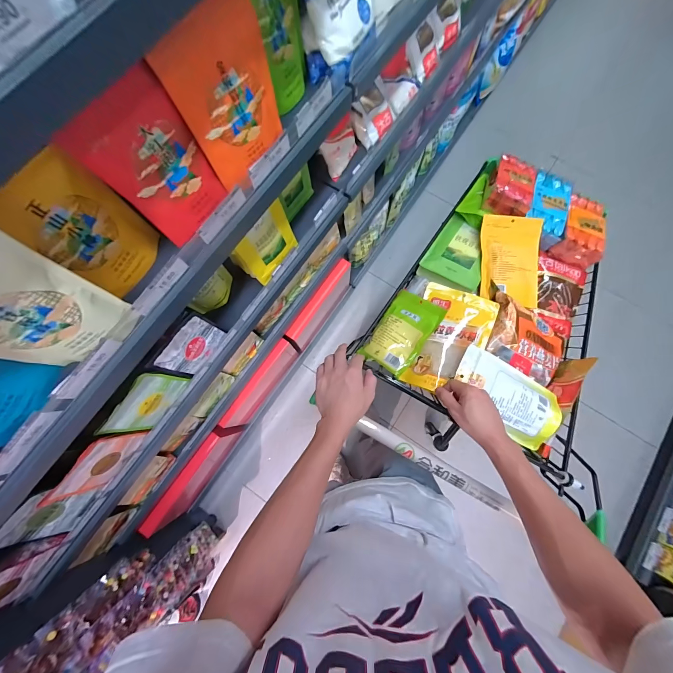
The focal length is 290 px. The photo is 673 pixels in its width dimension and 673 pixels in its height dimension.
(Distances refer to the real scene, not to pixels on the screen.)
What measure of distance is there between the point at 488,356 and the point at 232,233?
54.0cm

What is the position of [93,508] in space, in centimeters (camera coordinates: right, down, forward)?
(-54.0, 38.2, 65.3)

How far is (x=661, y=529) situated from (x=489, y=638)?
159.1 centimetres

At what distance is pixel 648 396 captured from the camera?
1393 mm

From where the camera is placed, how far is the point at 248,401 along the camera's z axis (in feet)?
4.281

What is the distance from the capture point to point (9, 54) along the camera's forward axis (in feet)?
0.678

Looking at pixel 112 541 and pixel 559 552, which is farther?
pixel 112 541

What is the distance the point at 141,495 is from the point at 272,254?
31.38 inches

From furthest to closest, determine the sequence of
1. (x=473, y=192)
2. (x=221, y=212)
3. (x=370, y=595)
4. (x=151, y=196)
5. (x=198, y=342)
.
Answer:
(x=473, y=192) > (x=198, y=342) > (x=221, y=212) > (x=151, y=196) > (x=370, y=595)

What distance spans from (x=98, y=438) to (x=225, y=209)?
48.2cm

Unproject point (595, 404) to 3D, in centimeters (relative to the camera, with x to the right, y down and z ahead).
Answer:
(134.1, 35.0, 152.1)

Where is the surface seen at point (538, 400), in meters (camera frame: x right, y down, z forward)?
(0.394, 0.125, 0.572)

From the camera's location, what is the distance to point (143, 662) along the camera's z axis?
0.245 meters

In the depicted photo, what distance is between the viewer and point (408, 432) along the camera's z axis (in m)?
1.364

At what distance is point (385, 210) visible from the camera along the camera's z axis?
1.317 m

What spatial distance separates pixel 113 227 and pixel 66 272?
3.75 inches

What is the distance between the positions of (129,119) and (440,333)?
0.583 meters

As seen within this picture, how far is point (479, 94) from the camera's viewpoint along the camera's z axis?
161.7cm

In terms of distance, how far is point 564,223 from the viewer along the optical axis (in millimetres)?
735

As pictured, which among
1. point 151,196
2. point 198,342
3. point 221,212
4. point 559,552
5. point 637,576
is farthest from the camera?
point 637,576

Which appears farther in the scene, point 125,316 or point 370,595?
point 125,316

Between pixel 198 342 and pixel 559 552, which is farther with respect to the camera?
pixel 198 342

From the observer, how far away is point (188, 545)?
1.010 m
